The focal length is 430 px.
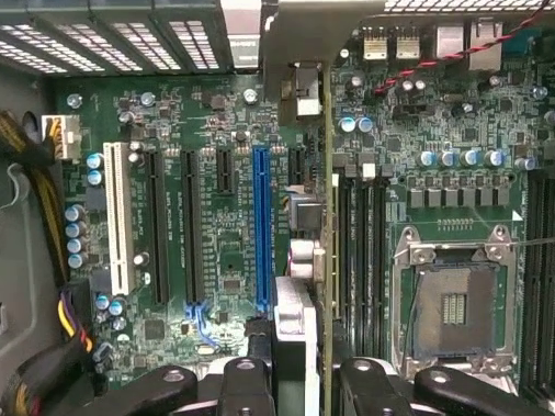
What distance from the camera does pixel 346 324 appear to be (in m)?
0.262

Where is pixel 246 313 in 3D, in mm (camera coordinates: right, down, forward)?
(-19, 63, 261)

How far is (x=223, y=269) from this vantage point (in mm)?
258

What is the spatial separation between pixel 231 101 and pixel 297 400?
17.5 cm

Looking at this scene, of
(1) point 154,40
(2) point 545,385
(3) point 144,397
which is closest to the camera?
(3) point 144,397

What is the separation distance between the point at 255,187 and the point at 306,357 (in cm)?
14.0

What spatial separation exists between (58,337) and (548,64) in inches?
13.08

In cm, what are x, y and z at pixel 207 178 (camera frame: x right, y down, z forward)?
(-4.1, -1.7, 25.2)

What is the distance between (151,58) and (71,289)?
0.132 metres

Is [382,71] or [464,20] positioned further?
[382,71]

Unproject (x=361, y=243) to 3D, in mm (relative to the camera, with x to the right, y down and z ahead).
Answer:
(50, 21, 258)

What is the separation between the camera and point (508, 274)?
10.45 inches

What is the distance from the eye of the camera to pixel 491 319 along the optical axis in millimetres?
268

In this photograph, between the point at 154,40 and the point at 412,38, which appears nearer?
the point at 154,40

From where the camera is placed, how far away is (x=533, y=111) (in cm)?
25.7

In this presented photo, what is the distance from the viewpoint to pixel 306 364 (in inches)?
4.72

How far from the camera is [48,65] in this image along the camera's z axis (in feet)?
0.690

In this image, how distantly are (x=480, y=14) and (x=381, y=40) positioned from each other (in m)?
0.049

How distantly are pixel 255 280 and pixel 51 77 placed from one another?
16.5 centimetres

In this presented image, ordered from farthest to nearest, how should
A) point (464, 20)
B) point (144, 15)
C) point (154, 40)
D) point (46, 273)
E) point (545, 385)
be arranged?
1. point (545, 385)
2. point (46, 273)
3. point (464, 20)
4. point (154, 40)
5. point (144, 15)

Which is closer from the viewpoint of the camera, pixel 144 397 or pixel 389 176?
pixel 144 397

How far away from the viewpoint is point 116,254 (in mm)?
242

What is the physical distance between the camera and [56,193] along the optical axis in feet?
0.768
